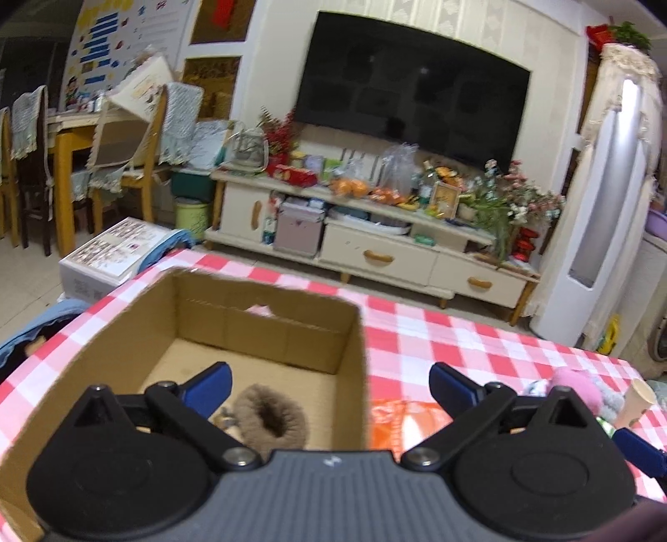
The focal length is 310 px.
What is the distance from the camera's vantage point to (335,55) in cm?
124.3

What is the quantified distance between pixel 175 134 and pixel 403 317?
4.681 ft

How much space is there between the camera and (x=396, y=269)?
145.0 cm

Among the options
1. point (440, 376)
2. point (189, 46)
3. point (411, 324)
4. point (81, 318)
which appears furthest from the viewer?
point (189, 46)

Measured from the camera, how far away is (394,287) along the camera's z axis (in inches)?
62.21

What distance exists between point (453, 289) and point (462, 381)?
4.784 feet

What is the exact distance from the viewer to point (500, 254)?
1.38 m

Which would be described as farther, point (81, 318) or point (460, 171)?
point (460, 171)

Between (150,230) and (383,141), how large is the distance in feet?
4.19

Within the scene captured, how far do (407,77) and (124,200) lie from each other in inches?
73.41

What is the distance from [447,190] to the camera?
1.41 meters

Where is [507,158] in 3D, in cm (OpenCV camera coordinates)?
(94.2, -71.2, 135.5)

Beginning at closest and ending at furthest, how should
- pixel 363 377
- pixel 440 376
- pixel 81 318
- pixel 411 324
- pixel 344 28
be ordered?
pixel 440 376, pixel 363 377, pixel 81 318, pixel 411 324, pixel 344 28

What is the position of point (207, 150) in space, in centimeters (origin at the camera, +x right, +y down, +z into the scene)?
(-68.6, -78.3, 150.0)

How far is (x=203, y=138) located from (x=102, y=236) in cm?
122.6

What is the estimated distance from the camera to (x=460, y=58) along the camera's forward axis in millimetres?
1154

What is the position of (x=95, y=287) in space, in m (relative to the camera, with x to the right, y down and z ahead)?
(-0.424, -0.009, 0.443)

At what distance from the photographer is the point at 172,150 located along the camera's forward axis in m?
1.30

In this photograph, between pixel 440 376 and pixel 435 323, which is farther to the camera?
pixel 435 323

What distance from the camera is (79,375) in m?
0.16

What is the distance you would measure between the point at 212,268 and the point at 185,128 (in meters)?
1.27

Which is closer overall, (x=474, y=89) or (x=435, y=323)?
(x=435, y=323)

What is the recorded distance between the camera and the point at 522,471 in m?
0.05
